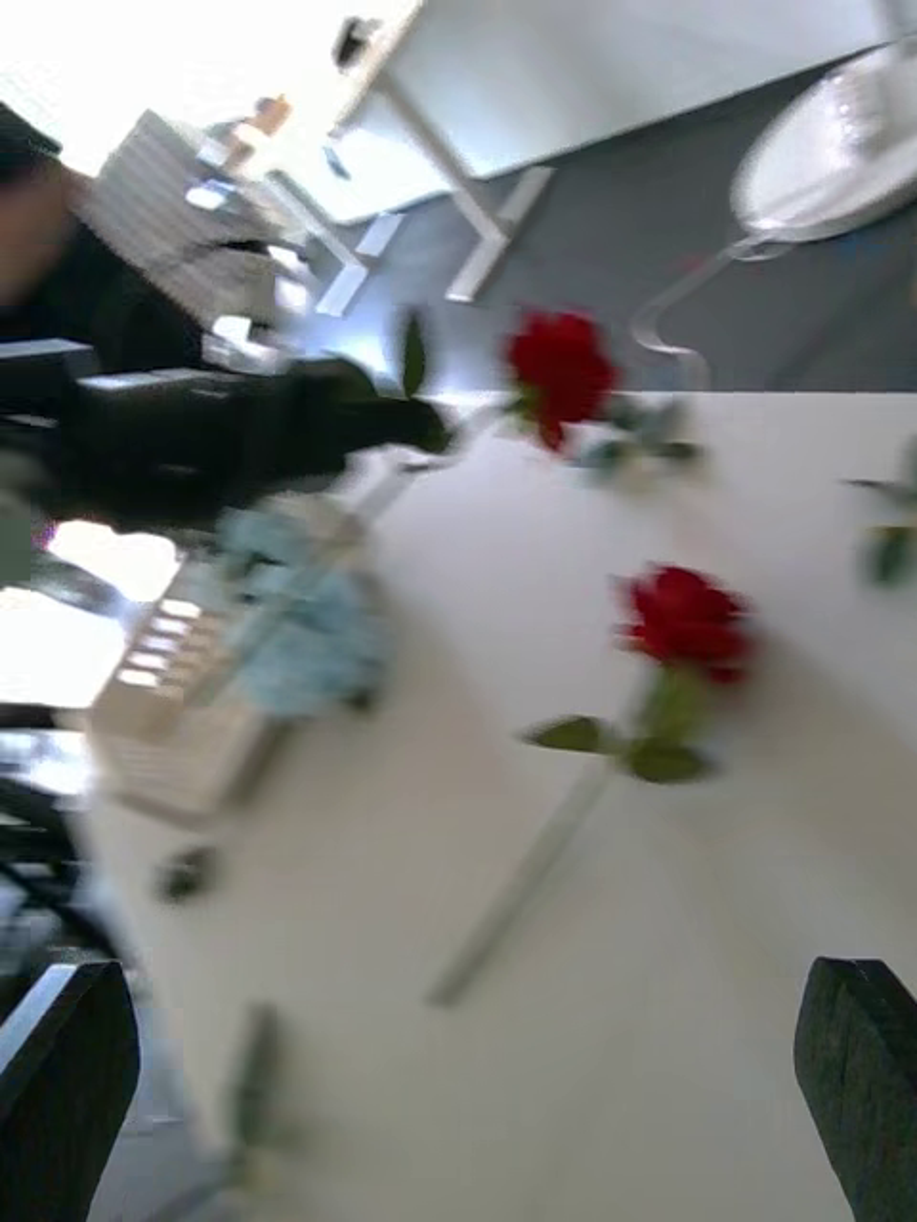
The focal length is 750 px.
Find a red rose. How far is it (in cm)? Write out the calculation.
Pixel: (568, 367)
Edges: (541, 314), (586, 419)
Size in pixels = √((586 - 541)² + (419 - 314)²) = 114 px
Physical size ≈ 6.7 cm
Distance from the camera = focal length × physical size / size in pixels = 750 × 6.7 / 114 = 44.1 cm
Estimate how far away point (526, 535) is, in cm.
68.0
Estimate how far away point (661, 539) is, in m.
0.571
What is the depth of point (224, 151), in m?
2.751
